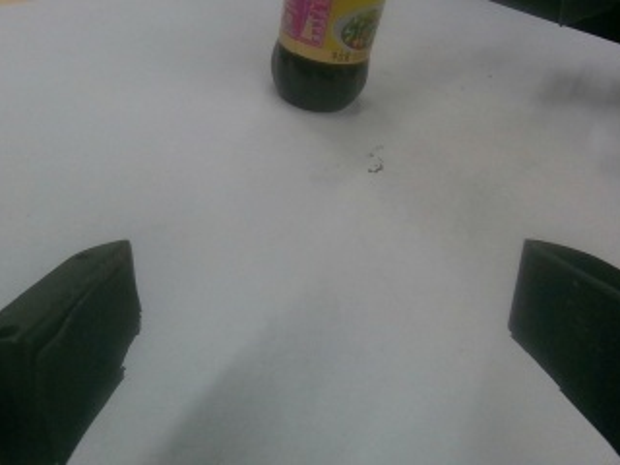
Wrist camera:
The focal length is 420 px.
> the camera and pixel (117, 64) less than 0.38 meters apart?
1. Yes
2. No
1
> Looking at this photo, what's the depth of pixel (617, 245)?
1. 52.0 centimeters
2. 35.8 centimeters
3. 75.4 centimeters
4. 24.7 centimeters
4
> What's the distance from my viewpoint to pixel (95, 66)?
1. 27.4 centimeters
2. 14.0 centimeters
1
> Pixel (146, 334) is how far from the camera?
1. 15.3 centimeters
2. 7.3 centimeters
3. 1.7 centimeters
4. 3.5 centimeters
1
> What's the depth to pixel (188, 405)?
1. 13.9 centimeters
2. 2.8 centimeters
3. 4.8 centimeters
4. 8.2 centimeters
1
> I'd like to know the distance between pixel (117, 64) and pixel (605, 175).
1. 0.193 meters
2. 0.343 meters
2
